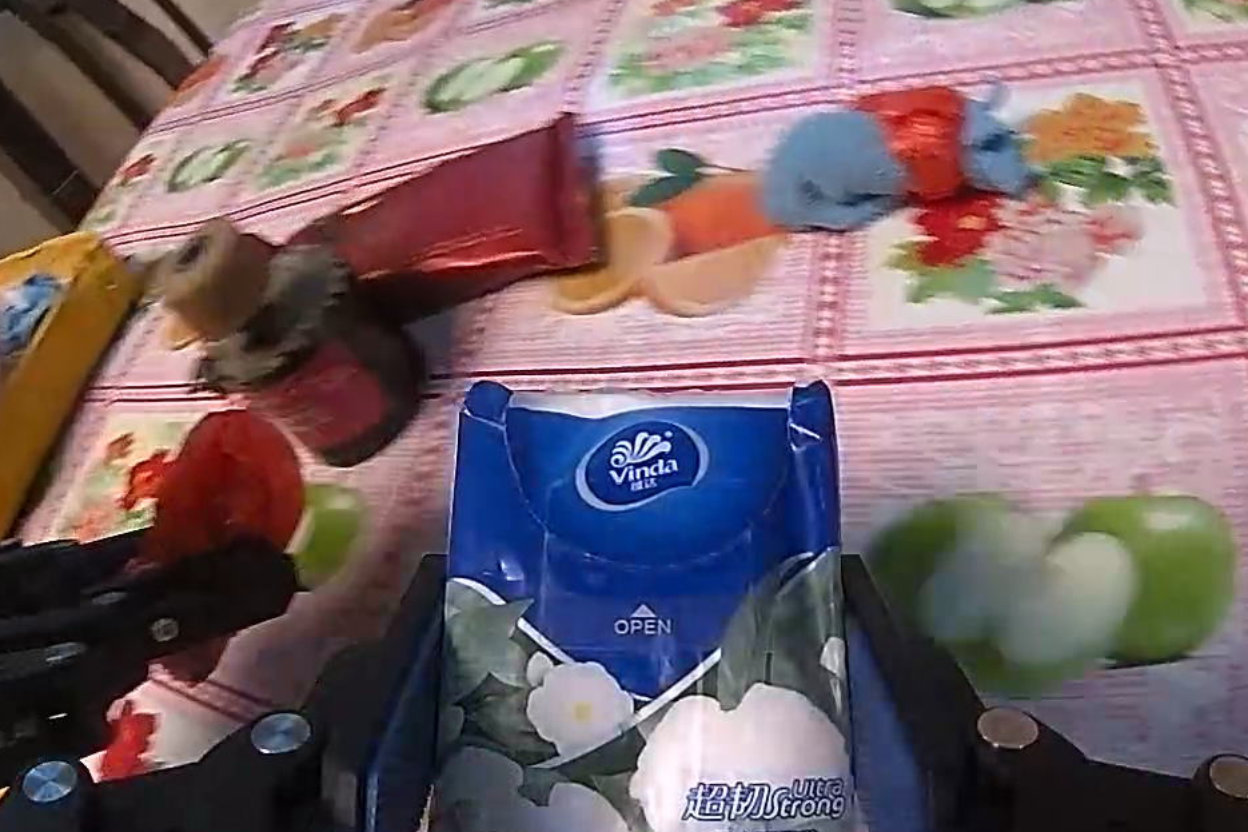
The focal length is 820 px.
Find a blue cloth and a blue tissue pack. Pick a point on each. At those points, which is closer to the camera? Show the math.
Blue cloth: pixel (832, 172), depth ≈ 23.5 cm
Blue tissue pack: pixel (648, 721), depth ≈ 9.4 cm
Depths: 9.4 < 23.5
Closer to the camera: blue tissue pack
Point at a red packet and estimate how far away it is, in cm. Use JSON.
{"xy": [498, 215], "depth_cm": 28.8}
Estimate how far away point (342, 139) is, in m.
0.433
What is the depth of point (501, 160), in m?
0.307
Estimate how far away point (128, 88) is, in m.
1.292
